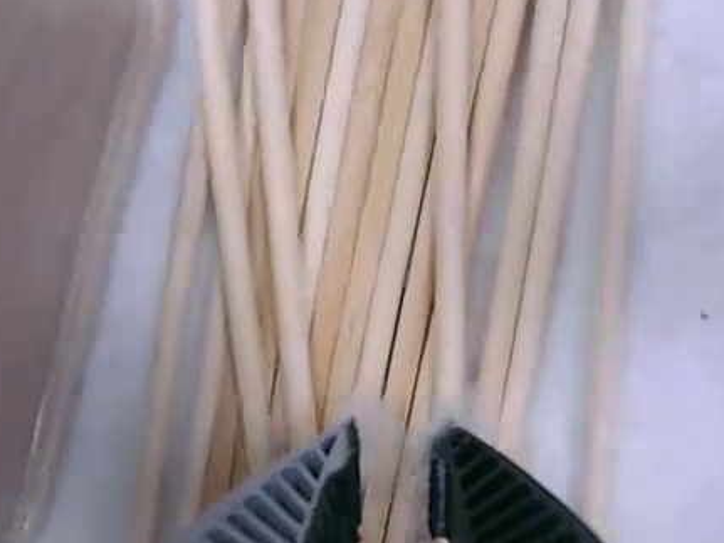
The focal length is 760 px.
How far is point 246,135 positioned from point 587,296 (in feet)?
0.234

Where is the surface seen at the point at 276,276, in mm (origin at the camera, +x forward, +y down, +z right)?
(146, 1, -16)

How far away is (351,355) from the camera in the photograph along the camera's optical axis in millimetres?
150

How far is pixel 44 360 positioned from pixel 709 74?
0.136m

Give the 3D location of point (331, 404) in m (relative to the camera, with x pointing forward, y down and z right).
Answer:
(0.152, 0.027, -0.006)

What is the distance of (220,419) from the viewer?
0.521 ft

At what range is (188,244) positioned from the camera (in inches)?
6.02

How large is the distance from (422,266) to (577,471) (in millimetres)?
53

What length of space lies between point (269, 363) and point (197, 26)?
0.065 metres

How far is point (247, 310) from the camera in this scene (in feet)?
0.490

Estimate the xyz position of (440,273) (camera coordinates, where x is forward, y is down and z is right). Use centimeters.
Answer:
(14.2, 0.0, 1.5)

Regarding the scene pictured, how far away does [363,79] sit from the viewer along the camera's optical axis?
139 mm

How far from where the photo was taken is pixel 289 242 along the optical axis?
14.4 centimetres

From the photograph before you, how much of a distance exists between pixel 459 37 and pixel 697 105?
0.139ft

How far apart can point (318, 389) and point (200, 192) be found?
45mm

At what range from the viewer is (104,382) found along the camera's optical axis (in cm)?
16.5

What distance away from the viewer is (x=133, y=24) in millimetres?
140

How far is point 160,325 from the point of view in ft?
0.519
